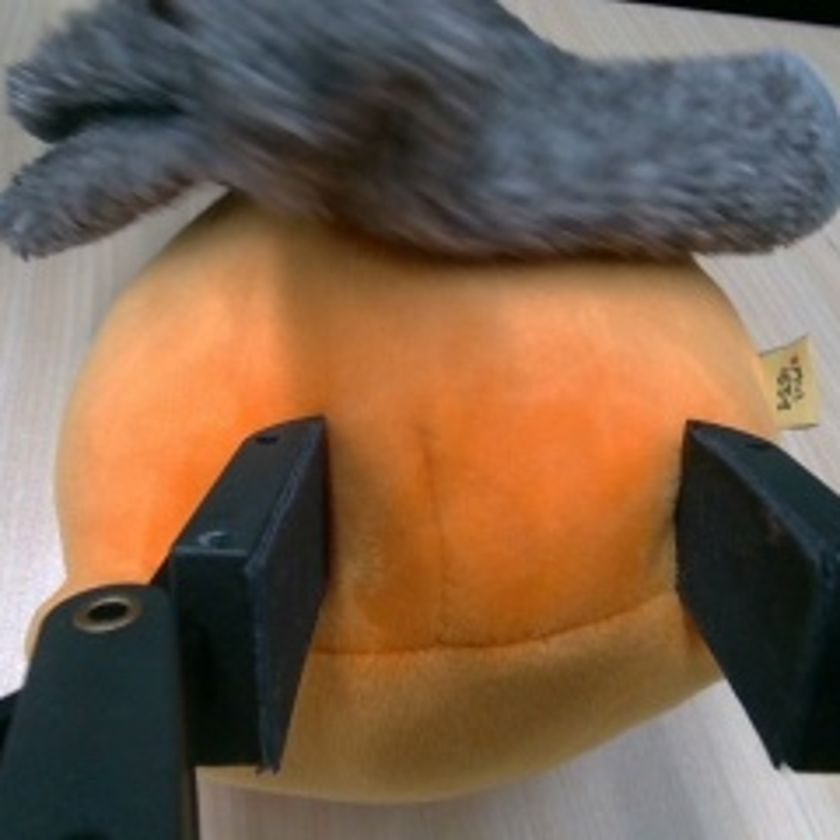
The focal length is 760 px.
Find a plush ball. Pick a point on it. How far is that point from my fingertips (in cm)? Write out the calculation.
Where the fingertips would meet: at (486, 464), depth ≈ 11.2 cm
Plush ball: at (456, 435), depth ≈ 9.0 cm
Forward = object depth - fingertip depth = 9.0 - 11.2 = -2.2 cm
Right of the fingertips ≈ -0.5 cm
Down from the fingertips ≈ -0.5 cm
Distance = sqrt(forward^2 + right^2 + down^2) = sqrt((-2.2)^2 + (-0.5)^2 + (-0.5)^2) = 2.3 cm
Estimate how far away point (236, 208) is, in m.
0.103
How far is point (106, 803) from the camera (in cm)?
4.5
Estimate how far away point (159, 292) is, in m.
0.100
